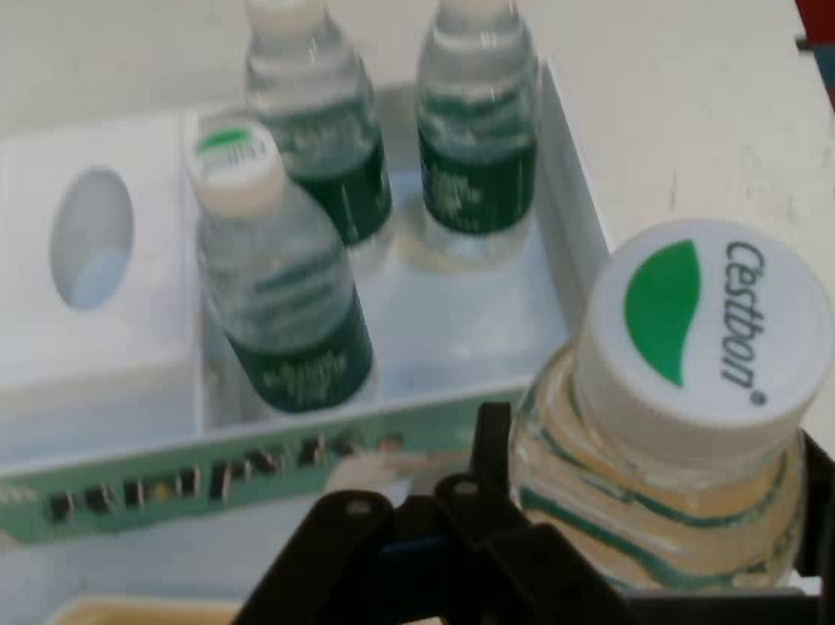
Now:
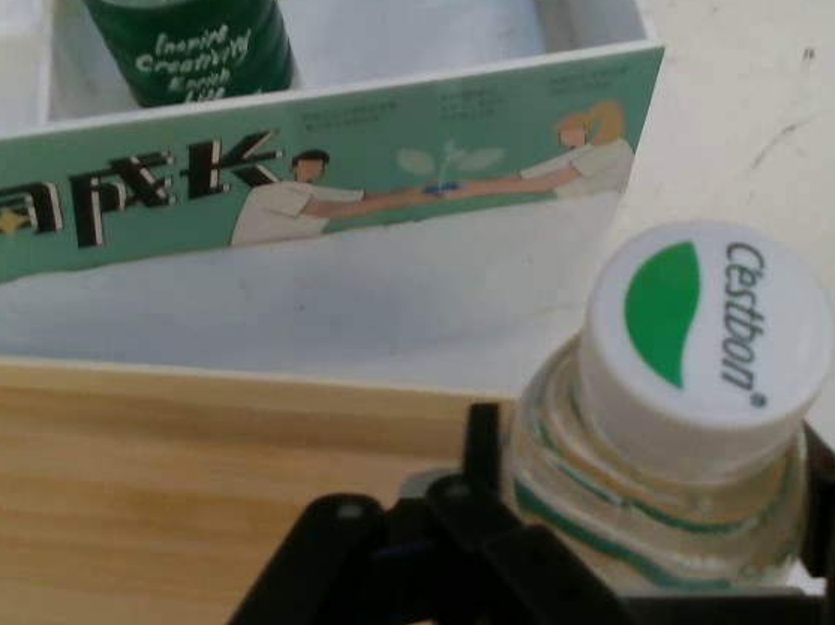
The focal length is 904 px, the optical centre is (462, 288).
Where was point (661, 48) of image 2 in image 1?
hidden
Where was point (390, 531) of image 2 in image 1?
on the gripper
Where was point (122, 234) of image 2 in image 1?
[242, 492]
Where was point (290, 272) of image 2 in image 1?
hidden
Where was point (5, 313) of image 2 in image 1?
[148, 555]
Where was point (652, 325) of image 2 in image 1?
moved
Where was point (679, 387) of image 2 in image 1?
moved
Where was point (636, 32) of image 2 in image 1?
hidden
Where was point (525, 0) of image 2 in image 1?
[546, 279]
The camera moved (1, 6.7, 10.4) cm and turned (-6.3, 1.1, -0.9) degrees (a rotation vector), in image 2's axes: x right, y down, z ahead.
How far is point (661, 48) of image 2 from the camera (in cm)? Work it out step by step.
In image 1: hidden, so can't triangulate
Estimated depth ~ 29.1 cm
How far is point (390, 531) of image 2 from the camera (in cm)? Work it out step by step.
In image 1: it moves with the camera, so can't triangulate
Estimated depth ~ 13.5 cm
